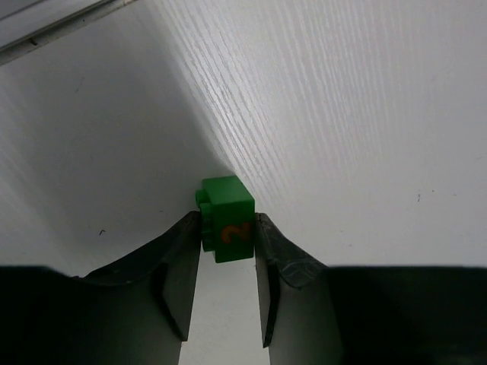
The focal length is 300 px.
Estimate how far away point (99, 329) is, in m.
0.055
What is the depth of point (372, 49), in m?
0.157
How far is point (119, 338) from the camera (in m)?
0.061
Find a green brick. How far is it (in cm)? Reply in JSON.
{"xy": [225, 203], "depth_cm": 13.1}
